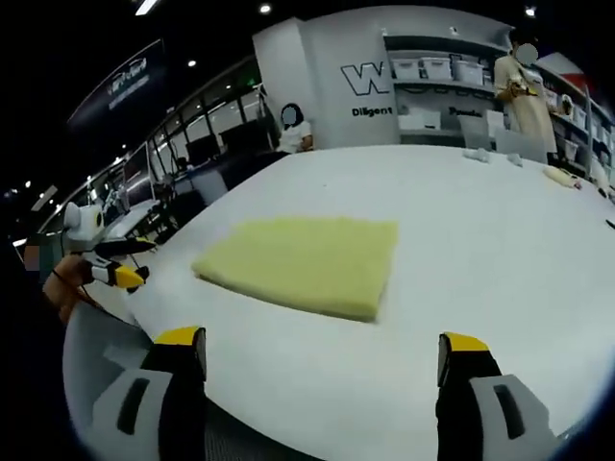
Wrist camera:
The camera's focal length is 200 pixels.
Q1. how far is it the surface at x=412, y=214 to the surface at x=329, y=358
Use a full sentence.
A1. The direct distance between the surface at x=412, y=214 and the surface at x=329, y=358 works out to 0.323 m.

Q2. Depth to the surface at x=270, y=400, please. Use a full sentence.
A2. The estimated depth of the surface at x=270, y=400 from the camera is 0.161 m.

Q3. Work out how far the surface at x=218, y=87 is from the surface at x=185, y=315. Use a full sentence.
A3. Measured point to point, the surface at x=218, y=87 and the surface at x=185, y=315 are 4.454 m apart.

